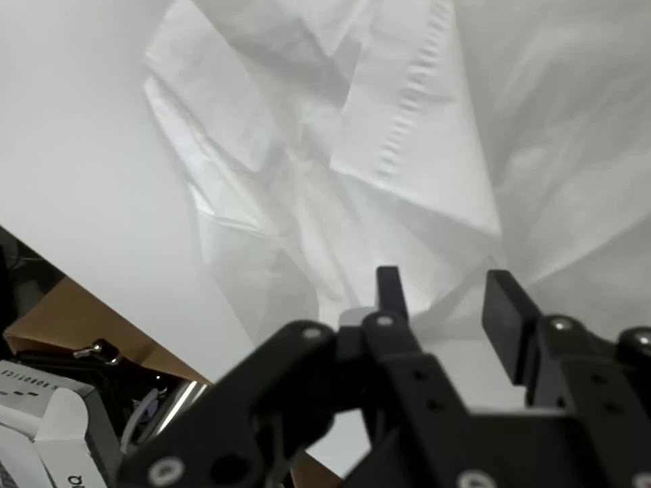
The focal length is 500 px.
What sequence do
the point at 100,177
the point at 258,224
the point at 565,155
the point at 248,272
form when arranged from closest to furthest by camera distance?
the point at 565,155 < the point at 258,224 < the point at 248,272 < the point at 100,177

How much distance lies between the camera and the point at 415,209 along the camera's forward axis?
0.216 meters

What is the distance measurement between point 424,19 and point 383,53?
0.069 ft

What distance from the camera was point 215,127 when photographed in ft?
0.935

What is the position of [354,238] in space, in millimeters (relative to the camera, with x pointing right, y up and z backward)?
(15, 3, -261)

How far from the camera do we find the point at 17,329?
45.77 inches

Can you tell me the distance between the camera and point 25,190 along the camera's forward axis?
416 millimetres

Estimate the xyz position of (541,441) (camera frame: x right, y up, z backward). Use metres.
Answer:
(0.038, -0.035, -0.086)

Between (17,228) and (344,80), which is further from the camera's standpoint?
(17,228)

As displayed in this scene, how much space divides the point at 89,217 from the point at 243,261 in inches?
5.80

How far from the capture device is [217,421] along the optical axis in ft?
0.298

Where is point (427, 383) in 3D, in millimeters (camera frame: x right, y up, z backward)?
(19, -27, -93)

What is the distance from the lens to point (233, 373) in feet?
0.345

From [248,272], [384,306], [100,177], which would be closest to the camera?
[384,306]

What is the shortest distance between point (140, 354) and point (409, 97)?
91.0cm

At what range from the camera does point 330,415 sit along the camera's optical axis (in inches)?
4.77

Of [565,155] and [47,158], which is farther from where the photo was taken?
[47,158]

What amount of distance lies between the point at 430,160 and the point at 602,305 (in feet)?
0.358

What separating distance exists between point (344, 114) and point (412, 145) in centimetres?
3.6

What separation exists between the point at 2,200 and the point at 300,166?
316mm

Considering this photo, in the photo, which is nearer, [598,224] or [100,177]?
[598,224]

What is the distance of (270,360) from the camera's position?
0.357 ft

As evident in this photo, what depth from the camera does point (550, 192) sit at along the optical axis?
214 mm
